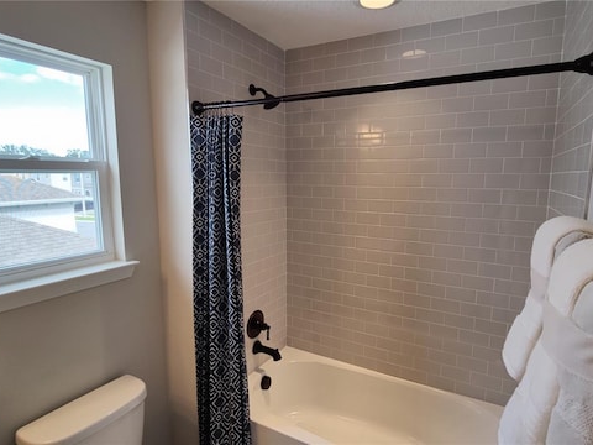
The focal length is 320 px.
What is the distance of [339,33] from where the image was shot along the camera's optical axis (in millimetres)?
1921

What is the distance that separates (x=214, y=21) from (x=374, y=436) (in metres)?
2.64

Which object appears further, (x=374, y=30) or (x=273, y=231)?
(x=273, y=231)

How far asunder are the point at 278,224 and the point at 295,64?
108cm

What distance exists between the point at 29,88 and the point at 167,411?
1.73 m

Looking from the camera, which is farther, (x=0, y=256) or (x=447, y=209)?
(x=447, y=209)

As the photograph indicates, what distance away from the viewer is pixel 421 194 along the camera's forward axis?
1885mm

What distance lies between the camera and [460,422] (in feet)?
6.11

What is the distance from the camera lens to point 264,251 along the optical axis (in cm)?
216

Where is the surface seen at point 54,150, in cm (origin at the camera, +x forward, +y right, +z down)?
(144, -102, -31)

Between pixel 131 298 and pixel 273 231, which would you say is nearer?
pixel 131 298

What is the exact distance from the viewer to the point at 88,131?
1557 millimetres

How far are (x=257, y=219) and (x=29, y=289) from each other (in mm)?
1126

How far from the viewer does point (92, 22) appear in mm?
1426

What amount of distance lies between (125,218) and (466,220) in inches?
70.9

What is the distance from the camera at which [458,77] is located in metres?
1.20

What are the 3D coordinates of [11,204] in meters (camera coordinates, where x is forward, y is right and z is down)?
(1.32, -1.08, -0.07)

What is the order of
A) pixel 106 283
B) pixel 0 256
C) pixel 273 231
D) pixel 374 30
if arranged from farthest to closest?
1. pixel 273 231
2. pixel 374 30
3. pixel 106 283
4. pixel 0 256

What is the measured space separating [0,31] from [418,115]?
1.86 metres

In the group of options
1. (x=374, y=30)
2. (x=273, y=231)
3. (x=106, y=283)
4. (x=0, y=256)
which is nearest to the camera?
(x=0, y=256)

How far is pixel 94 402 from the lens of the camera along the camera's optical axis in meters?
1.44

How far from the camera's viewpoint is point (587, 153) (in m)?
1.00

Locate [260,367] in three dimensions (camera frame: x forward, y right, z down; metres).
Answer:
(2.20, -0.24, 0.98)
